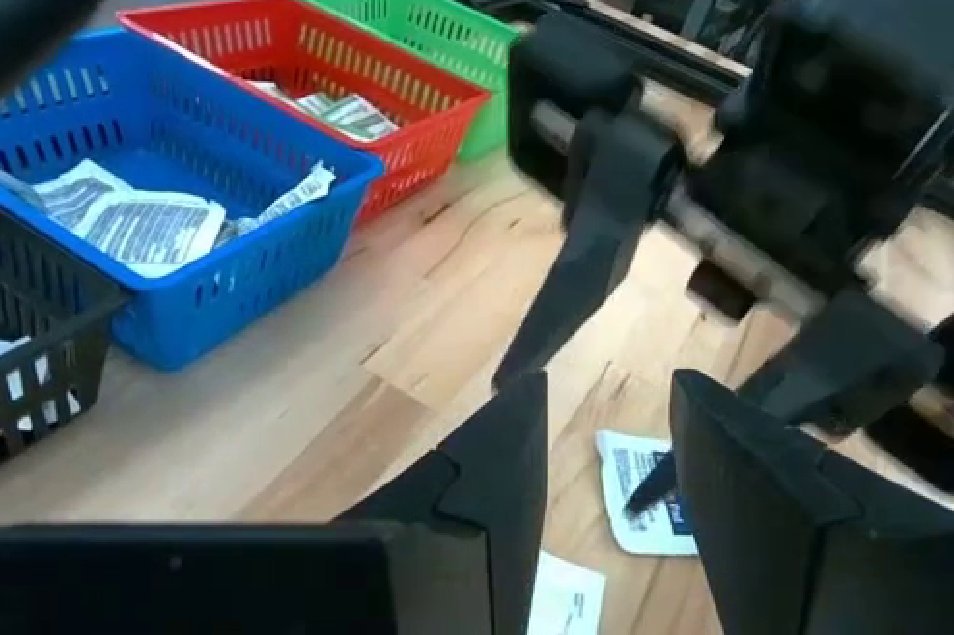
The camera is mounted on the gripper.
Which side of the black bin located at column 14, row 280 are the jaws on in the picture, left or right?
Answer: Right.
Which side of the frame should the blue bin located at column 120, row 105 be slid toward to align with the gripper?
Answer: Right.
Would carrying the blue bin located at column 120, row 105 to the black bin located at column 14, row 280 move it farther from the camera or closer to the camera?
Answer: Closer.
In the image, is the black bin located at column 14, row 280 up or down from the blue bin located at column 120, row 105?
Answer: Down.
